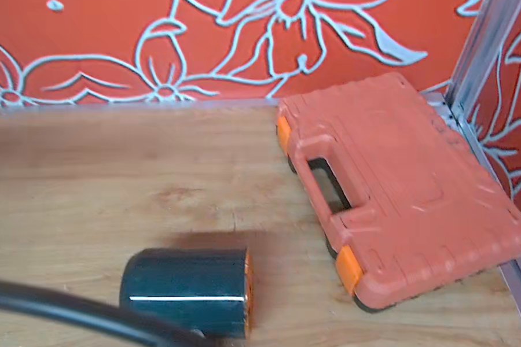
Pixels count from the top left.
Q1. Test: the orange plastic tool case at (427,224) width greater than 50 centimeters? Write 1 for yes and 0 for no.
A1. 0

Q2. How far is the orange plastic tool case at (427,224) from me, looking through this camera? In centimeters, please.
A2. 38.8 centimeters.

